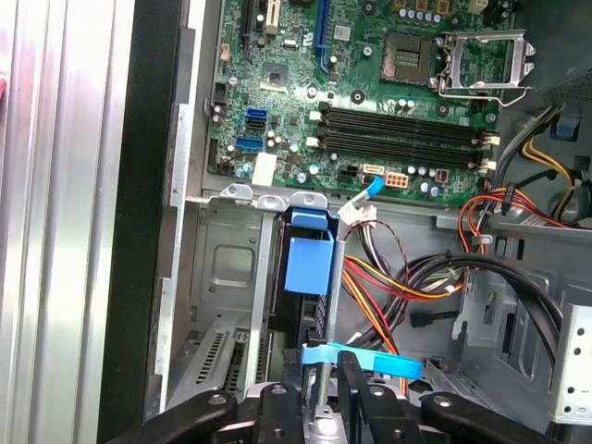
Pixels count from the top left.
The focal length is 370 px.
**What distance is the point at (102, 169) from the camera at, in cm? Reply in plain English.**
The estimated depth of the point at (102, 169) from the camera is 32.3cm.

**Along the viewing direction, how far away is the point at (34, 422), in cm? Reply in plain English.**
In camera coordinates, the point at (34, 422) has a depth of 33.2cm.

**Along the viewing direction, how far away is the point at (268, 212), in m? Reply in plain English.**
The camera is separated from the point at (268, 212) by 0.175m.

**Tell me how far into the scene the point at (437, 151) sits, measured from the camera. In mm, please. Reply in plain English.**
The estimated depth of the point at (437, 151) from the camera is 313mm.

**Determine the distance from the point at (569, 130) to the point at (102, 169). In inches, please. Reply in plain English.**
The direct distance between the point at (569, 130) and the point at (102, 169) works out to 16.7in.

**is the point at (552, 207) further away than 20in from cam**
nope

